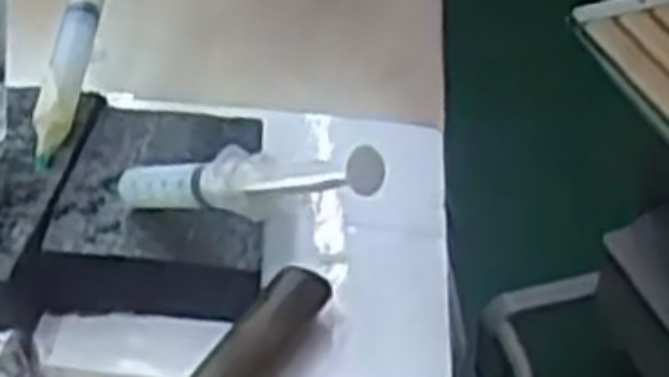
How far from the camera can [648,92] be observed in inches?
42.69

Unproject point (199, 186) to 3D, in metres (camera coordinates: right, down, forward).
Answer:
(-0.049, -0.001, 0.454)

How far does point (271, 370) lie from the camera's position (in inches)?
18.68

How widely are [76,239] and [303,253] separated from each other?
0.330ft

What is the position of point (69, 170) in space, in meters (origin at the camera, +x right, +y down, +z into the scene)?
(-0.112, -0.008, 0.523)

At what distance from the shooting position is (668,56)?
111.3cm

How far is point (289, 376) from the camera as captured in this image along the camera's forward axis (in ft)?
1.57

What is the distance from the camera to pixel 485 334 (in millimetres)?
1397

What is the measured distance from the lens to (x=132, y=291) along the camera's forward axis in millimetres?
498

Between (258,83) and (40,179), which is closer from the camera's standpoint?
(40,179)

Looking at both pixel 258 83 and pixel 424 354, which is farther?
pixel 258 83

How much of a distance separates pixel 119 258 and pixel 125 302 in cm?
2.2

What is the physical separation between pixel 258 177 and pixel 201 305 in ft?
0.30

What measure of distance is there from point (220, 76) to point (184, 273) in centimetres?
19.2

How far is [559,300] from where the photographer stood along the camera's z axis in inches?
54.15

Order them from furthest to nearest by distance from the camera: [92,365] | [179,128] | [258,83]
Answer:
1. [258,83]
2. [179,128]
3. [92,365]

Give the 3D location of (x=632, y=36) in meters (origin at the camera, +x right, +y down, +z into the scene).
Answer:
(0.264, -0.135, 1.141)

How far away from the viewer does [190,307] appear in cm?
50.3

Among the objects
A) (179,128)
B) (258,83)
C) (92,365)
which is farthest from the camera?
(258,83)

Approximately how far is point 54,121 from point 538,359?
3.005 ft

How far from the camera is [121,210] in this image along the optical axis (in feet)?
1.65

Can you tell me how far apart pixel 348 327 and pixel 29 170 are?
15.0 cm
